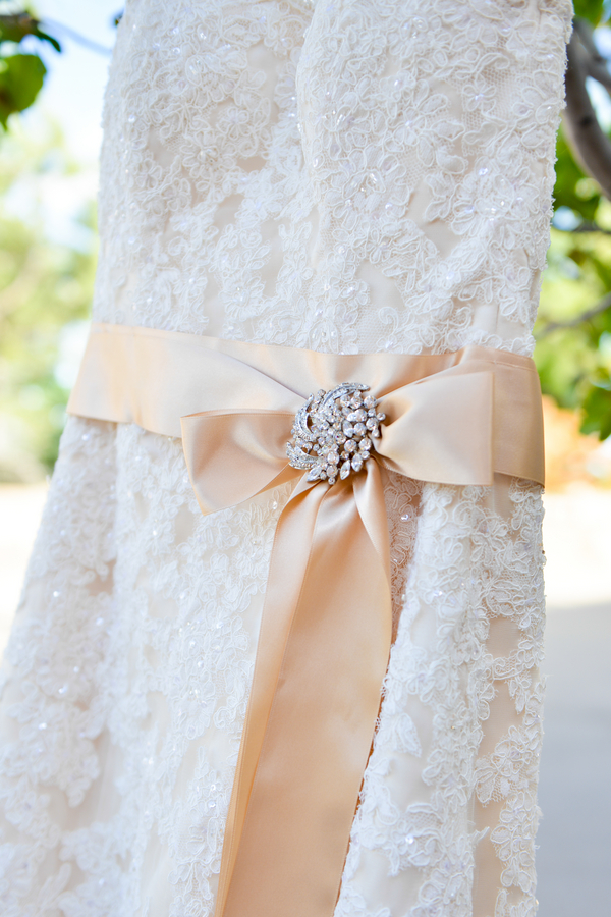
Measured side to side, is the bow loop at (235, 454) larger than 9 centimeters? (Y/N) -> N.
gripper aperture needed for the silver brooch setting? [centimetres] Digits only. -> 4.8
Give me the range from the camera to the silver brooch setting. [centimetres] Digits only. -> 50.6
